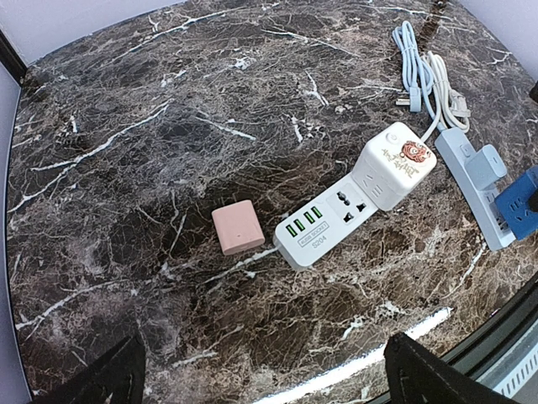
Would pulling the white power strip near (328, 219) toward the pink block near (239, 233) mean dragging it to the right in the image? no
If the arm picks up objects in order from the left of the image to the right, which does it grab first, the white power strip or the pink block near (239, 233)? the pink block
